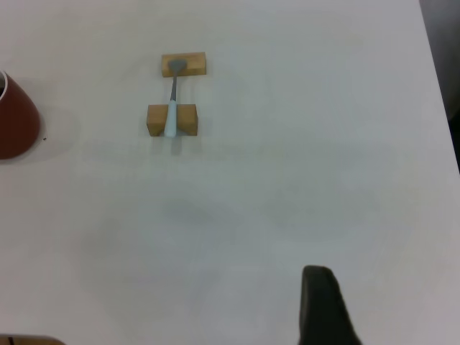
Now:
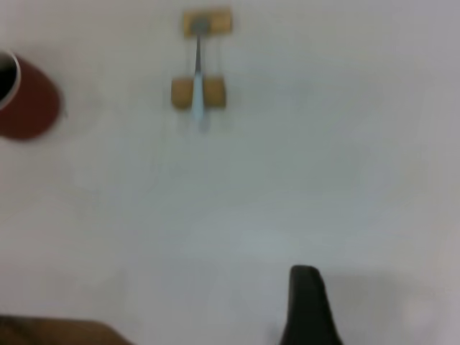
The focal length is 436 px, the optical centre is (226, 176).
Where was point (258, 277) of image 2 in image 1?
[227, 288]
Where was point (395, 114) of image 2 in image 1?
[354, 141]
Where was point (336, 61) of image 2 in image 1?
[298, 98]
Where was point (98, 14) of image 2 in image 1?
[84, 57]
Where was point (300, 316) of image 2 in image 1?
on the gripper
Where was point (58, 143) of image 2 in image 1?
[34, 163]
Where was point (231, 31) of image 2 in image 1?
[205, 73]
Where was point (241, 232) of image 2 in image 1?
[211, 245]
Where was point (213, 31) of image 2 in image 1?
[188, 70]
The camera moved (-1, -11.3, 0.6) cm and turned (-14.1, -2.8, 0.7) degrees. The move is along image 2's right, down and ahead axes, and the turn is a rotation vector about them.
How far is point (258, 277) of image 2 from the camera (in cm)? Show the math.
Match in image 1: (227, 288)
Lens distortion: small
Without the rotation = (227, 288) rotated by (14.1, 2.8, -0.7) degrees = (249, 178)
Shift in y = 178 - 277 = -99 px
Pixels from centre = 178 - 176 = 2 px
Depth = (focal length * move down - pixels from centre * move ahead) / shift = (436 * (-11.3) - 2 * 0.6) / (-99) = (-4926.8 - 1.2) / (-99) = -4928 / (-99) = 49.8 cm
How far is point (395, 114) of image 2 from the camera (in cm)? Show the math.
Match in image 1: (354, 141)
Lens distortion: small
Without the rotation = (354, 141) rotated by (14.1, 2.8, -0.7) degrees = (384, 25)
Shift in y = 25 - 114 = -89 px
Pixels from centre = 25 - 176 = -151 px
Depth = (focal length * move down - pixels from centre * move ahead) / shift = (436 * (-11.3) - (-151) * 0.6) / (-89) = (-4926.8 - (-90.6)) / (-89) = -4836.2 / (-89) = 54.3 cm
